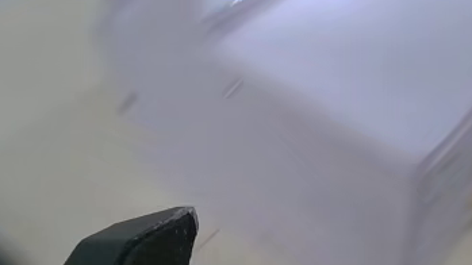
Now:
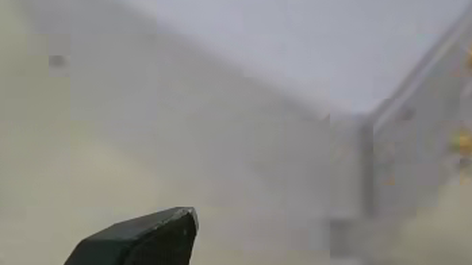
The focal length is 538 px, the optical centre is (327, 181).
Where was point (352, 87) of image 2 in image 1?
[409, 137]
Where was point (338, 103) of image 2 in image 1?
[399, 148]
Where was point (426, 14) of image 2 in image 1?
[465, 85]
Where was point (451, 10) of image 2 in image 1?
out of view
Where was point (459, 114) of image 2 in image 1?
out of view
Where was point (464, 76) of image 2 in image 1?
out of view
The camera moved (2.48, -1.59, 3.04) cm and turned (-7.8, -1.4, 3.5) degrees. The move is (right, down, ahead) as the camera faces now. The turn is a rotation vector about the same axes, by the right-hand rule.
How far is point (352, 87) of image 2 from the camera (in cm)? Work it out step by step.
Match in image 1: (409, 137)
Lens distortion: small
Corrected for the turn = (409, 137) rotated by (7.8, 1.4, -3.5) degrees = (419, 56)
Parallax in x = 419 - 352 = 67 px
Pixels from centre = 419 - 327 = 92 px
Depth = (focal length · move right - pixels from centre · move ahead) / parallax = (538 · 2.48 - 92 · 3.04) / 67 = (1334.24 - 279.68) / 67 = 1054.56 / 67 = 15.7 cm
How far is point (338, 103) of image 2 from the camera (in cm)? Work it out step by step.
Match in image 1: (399, 148)
Lens distortion: small
Corrected for the turn = (399, 148) rotated by (7.8, 1.4, -3.5) degrees = (409, 68)
Parallax in x = 409 - 338 = 71 px
Pixels from centre = 409 - 327 = 82 px
Depth = (focal length · move right - pixels from centre · move ahead) / parallax = (538 · 2.48 - 82 · 3.04) / 71 = (1334.24 - 249.28) / 71 = 1084.96 / 71 = 15.3 cm
